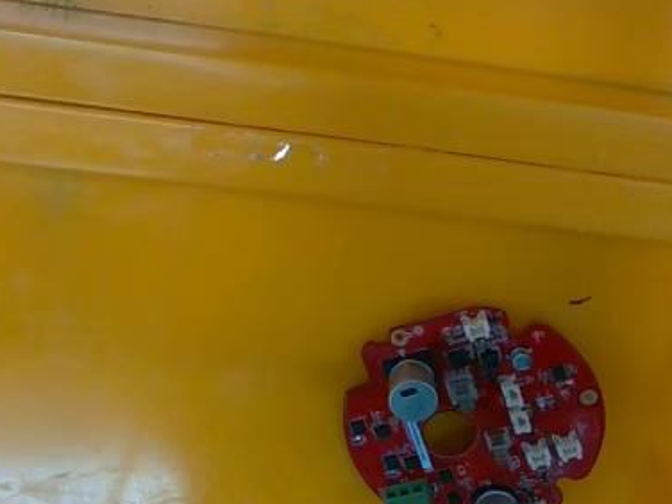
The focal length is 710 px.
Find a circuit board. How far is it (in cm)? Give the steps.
Location: (529, 411)
Edges: (345, 420), (603, 420)
Apparent size = 603 - 345 = 258 px
Real size: about 9.0 cm
Distance = focal length * real size / apparent size = 710 * 9.0 / 258 = 24.8 cm
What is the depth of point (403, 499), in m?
0.255
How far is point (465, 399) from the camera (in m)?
0.245
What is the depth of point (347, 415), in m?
0.253
